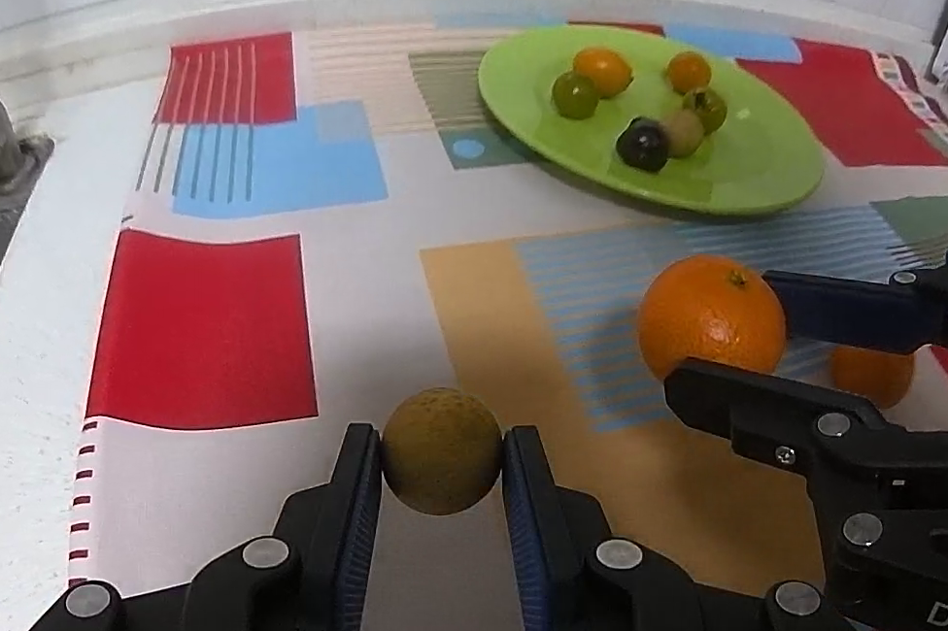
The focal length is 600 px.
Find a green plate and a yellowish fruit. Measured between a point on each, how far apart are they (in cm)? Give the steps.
Green plate: at (763, 159), depth ~ 31.0 cm
Yellowish fruit: at (439, 436), depth ~ 11.0 cm
Difference in the image plane ~ 21.8 cm
Depth difference = 31.0 - 11.0 = 20.0 cm
Straight-line distance = sqrt(difference in the image plane**2 + depth difference**2) = sqrt(21.8**2 + 20.0**2) = 29.6 cm
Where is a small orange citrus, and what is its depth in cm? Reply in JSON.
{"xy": [606, 68], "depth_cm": 33.5}
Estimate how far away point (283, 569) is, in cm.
7.2
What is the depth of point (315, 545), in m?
0.080
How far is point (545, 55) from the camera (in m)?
0.370
